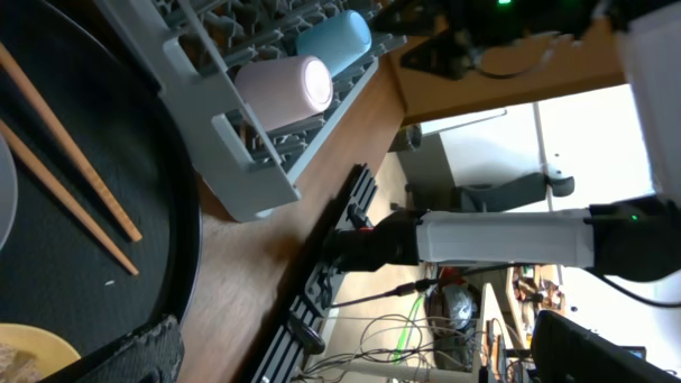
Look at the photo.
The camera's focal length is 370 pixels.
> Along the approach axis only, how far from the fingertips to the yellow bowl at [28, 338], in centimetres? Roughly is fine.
10 centimetres
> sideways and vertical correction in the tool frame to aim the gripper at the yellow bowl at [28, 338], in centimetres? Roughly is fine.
22 centimetres left / 11 centimetres down
